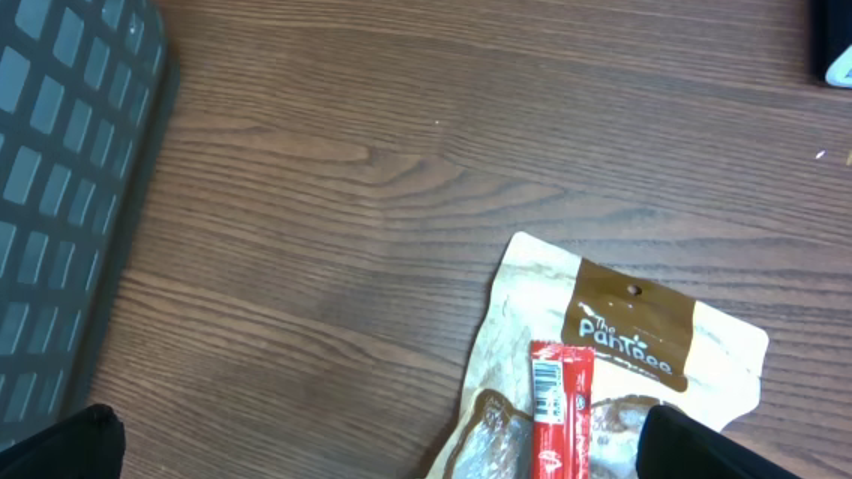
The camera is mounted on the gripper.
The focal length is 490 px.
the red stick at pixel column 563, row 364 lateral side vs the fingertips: right
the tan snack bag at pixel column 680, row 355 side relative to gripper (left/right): right
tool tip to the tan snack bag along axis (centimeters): 15.0
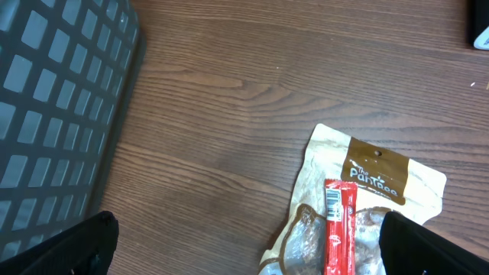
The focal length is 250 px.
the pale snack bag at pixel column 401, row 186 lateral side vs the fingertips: right
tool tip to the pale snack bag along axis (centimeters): 14.9
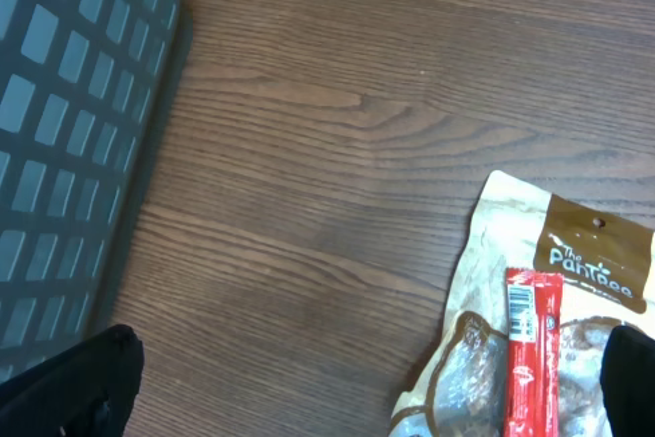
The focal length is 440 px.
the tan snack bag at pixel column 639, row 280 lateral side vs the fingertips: right
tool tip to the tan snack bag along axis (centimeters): 15.0
